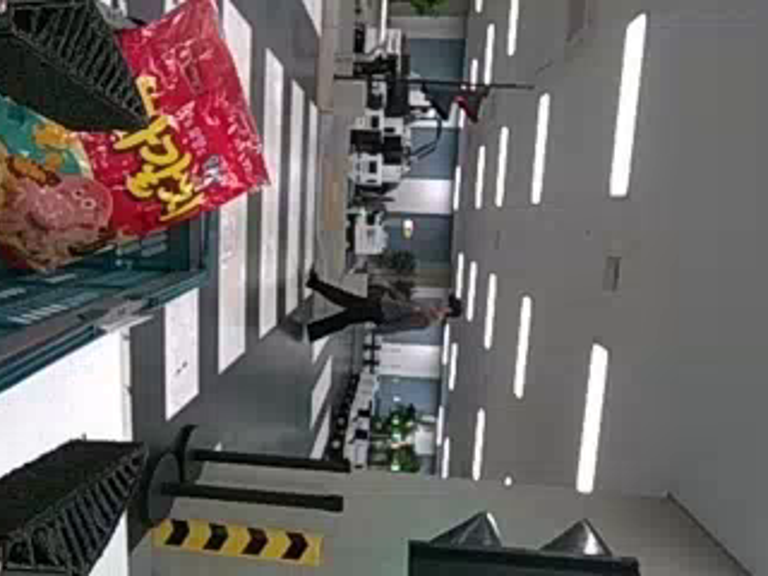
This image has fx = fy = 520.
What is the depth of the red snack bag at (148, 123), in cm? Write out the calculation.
Actual span ≈ 12.6 cm
Opposite edges: (85, 145), (244, 91)
Span in the image = √((244 - 85)² + (145 - 91)²) = 168 px
Distance = focal length × actual span / span in the image = 520 × 12.6 / 168 = 39.0 cm
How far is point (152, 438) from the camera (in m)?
2.410
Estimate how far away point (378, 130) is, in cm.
897.8
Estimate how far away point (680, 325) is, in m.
2.959
